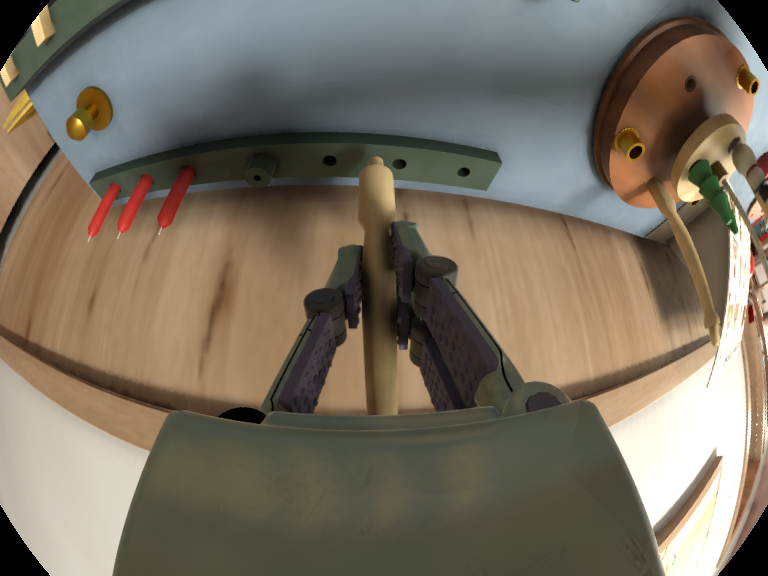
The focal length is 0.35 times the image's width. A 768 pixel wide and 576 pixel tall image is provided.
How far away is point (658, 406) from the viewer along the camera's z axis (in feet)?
0.663

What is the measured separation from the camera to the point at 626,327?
0.232 meters

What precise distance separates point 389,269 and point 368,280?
1.1 centimetres

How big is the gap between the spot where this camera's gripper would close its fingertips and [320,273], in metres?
0.097

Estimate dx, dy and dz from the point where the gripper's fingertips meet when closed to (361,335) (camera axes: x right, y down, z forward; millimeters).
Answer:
(-14, 42, 67)

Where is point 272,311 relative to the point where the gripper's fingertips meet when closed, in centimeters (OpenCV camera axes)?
(-8.4, 2.5, 6.5)

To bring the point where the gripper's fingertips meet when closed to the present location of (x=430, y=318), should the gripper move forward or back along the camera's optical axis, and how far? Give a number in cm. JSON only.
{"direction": "back", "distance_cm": 4.6}

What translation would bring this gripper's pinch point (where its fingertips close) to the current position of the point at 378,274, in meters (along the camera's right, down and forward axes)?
(0.001, 0.000, -0.011)

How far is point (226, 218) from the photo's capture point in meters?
0.225

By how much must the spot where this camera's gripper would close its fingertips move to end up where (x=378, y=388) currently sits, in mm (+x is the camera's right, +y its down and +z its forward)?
(1, 46, -29)

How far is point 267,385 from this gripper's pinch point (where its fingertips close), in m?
0.121

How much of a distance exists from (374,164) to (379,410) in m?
0.137

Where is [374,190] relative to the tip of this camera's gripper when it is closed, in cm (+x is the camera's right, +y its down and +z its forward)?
(-0.2, -4.6, 0.6)

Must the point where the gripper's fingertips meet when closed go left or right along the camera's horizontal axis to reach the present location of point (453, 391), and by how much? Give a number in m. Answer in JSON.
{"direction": "right", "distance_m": 0.024}

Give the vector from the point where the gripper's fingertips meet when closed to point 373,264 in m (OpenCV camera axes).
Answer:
(-0.002, -0.004, -0.009)

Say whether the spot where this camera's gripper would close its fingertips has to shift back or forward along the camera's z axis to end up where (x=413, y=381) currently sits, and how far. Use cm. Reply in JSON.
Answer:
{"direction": "forward", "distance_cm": 5.7}

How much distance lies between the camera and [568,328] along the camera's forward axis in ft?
0.725

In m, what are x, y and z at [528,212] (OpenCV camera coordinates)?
(0.172, -0.090, 0.276)

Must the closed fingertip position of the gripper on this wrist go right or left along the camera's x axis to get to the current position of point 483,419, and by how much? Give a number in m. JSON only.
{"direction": "right", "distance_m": 0.021}
